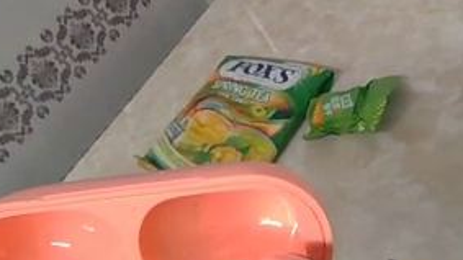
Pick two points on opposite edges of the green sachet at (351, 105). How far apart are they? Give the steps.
Real size ~ 3.5 cm
Edges: (349, 90), (355, 131)
Size in the image = sqrt((355 - 349)**2 + (131 - 90)**2) = 41 px
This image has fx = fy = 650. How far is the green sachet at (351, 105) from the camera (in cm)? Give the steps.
Distance = focal length * real size / size in the image = 650 * 3.5 / 41 = 55.5 cm
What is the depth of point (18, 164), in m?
0.68
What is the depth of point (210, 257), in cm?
9.7
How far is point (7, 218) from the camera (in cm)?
9.7
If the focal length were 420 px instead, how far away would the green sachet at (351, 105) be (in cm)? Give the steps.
Distance = focal length * real size / size in the image = 420 * 3.5 / 41 = 35.9 cm
